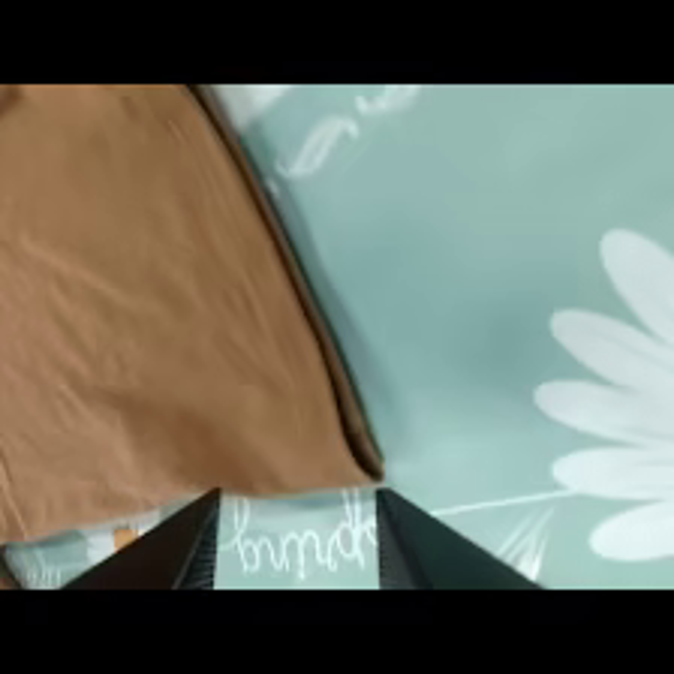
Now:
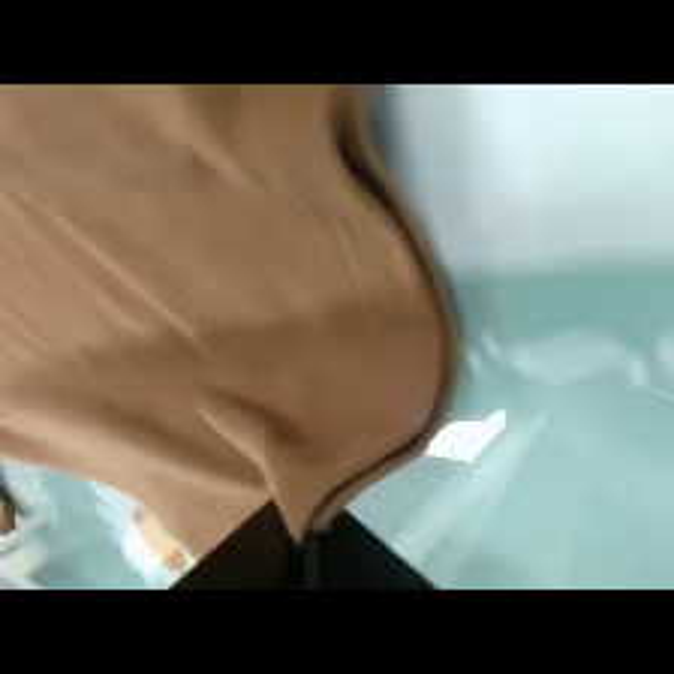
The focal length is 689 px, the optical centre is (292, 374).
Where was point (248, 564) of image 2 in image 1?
on the gripper
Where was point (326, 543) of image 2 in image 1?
on the gripper
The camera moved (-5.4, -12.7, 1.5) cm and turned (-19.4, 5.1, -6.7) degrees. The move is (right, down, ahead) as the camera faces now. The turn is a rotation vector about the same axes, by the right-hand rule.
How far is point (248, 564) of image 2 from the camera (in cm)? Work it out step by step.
In image 1: it moves with the camera, so can't triangulate
Depth ≈ 14.0 cm
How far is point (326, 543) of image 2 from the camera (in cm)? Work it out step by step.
In image 1: it moves with the camera, so can't triangulate
Depth ≈ 15.7 cm
